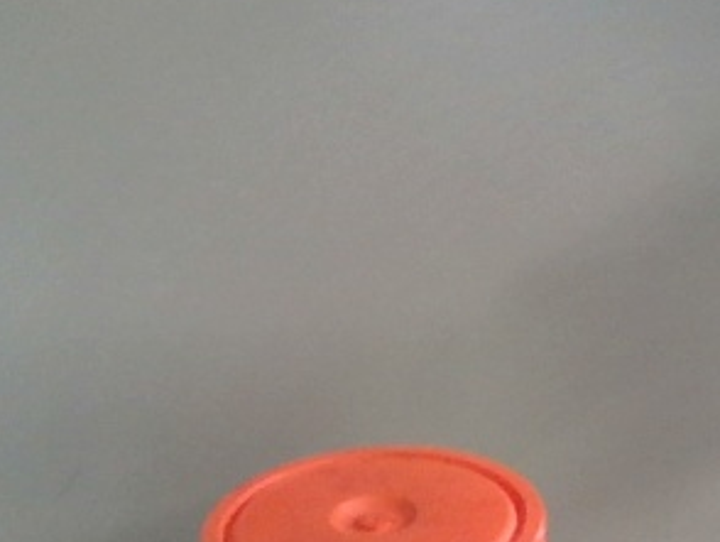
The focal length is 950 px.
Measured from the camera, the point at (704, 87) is 247 millimetres away.
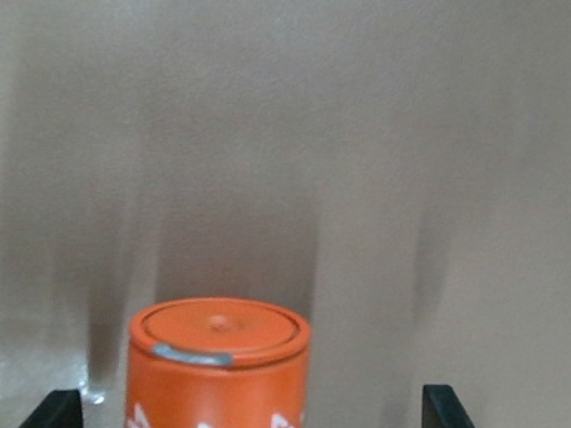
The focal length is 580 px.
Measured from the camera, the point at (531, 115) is 172 millimetres away.
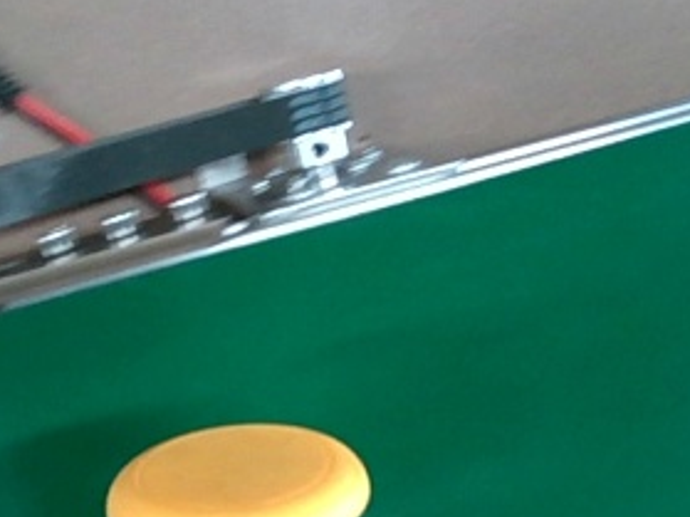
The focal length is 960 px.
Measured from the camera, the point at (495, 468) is 233 millimetres away.
